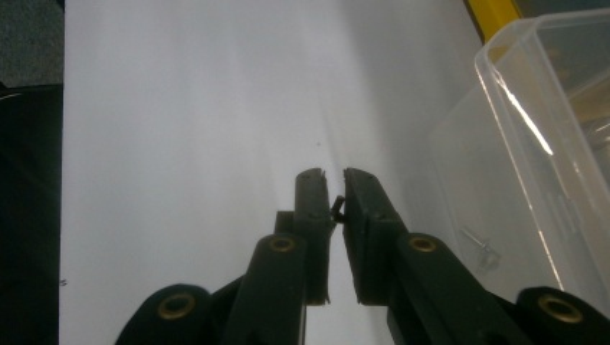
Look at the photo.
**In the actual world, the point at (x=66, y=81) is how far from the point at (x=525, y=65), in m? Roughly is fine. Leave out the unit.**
0.23

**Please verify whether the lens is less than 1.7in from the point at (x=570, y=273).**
No

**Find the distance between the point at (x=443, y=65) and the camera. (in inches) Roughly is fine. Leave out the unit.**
8

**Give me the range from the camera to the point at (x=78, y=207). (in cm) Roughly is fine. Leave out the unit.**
16

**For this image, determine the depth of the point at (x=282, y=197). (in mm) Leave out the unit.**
174

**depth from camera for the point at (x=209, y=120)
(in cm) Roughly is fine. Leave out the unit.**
18

